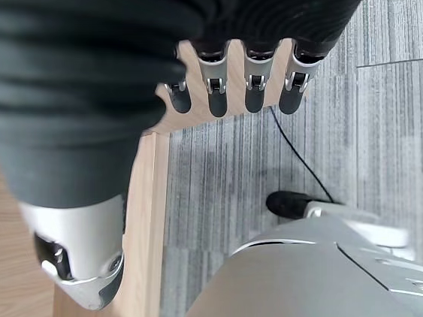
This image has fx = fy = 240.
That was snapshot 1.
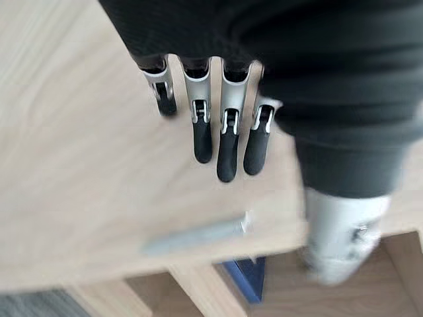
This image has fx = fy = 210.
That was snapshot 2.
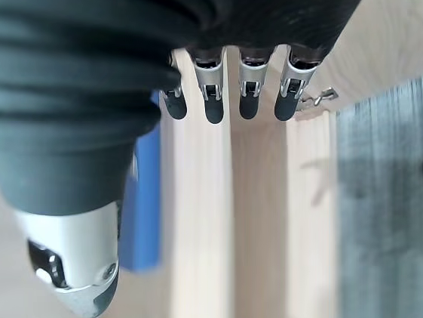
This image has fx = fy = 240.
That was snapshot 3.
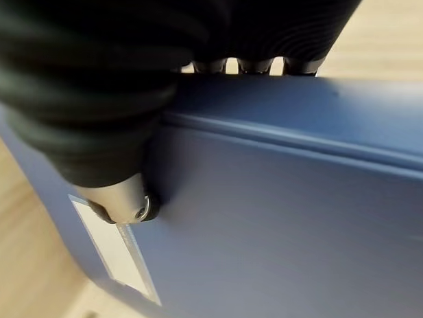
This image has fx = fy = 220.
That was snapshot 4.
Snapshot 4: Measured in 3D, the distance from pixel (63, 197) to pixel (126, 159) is 10 centimetres.
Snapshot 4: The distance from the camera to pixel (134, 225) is 12 centimetres.
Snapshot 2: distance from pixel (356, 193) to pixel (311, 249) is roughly 3 centimetres
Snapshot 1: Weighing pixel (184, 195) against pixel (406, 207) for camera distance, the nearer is pixel (406, 207).
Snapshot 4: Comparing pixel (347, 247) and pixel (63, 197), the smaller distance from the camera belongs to pixel (347, 247).
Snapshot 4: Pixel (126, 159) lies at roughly 7 centimetres from the camera.
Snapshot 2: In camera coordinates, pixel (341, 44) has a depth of 4 centimetres.
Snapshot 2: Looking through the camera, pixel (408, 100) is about 5 centimetres away.
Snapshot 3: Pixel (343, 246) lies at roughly 61 centimetres from the camera.
